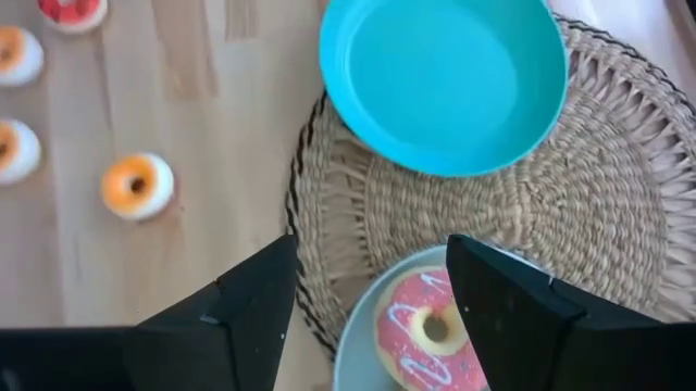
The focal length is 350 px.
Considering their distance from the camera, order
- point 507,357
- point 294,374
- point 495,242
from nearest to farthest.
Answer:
point 507,357 → point 294,374 → point 495,242

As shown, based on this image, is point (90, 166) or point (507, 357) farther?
point (90, 166)

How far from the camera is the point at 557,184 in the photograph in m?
0.29

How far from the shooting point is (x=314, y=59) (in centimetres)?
30.2

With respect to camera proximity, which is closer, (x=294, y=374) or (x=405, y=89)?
(x=294, y=374)

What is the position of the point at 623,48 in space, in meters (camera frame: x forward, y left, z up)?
(0.319, -0.254, 0.133)

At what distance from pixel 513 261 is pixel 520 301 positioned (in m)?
0.02

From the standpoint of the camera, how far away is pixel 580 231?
0.932ft

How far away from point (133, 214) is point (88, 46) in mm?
156

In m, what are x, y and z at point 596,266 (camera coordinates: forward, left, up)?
(0.280, -0.201, -0.059)

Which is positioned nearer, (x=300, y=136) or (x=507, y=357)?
(x=507, y=357)

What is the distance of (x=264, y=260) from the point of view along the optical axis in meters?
0.09

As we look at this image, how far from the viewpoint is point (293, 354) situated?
256 mm

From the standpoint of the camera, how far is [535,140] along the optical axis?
0.881ft

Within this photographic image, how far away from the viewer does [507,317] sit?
3.04 inches

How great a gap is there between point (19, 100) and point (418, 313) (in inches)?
13.65

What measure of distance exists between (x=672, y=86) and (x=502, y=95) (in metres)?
0.16

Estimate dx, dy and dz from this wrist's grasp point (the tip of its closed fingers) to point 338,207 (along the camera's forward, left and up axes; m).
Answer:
(0.166, 0.016, 0.007)

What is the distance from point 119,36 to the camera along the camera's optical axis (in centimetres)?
29.5

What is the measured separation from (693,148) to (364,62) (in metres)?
0.29

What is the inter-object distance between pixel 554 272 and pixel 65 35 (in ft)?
1.46

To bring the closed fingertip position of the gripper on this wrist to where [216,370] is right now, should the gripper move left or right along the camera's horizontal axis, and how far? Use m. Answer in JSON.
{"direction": "left", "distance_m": 0.029}

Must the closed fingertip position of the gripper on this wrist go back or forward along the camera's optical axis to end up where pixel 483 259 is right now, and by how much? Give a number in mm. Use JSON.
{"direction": "back", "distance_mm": 21}

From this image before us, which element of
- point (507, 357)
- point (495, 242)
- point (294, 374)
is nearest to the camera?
point (507, 357)

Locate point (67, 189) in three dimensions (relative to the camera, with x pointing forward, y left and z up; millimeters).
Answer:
(269, 214, 3)

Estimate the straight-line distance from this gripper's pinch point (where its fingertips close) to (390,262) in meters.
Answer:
0.17

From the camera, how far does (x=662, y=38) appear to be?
329 millimetres
